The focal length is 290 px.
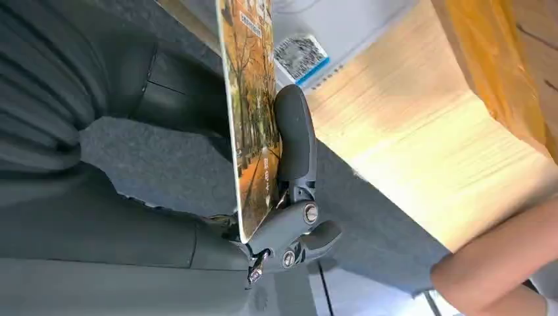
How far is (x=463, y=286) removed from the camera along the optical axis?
44.4 cm

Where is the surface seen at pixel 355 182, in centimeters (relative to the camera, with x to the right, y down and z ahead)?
(41.3, 12.1, 154.8)

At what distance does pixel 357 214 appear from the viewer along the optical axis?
179.0cm

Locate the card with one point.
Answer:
(253, 112)

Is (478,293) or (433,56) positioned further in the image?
(478,293)

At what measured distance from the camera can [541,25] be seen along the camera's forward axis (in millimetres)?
91

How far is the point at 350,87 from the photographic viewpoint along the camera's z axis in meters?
0.194

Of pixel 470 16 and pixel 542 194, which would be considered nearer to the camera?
pixel 470 16

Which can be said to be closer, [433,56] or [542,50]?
[542,50]

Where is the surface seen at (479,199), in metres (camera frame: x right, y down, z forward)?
(0.240, 0.047, 0.340)

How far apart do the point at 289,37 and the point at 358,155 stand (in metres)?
0.140

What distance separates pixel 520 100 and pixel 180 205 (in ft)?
4.763

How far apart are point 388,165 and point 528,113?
12.6cm

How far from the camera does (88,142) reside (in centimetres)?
108.0

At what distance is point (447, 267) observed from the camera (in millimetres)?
470

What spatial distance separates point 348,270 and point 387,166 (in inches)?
94.53

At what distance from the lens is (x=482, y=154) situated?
277 mm

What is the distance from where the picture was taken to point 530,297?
0.435 m
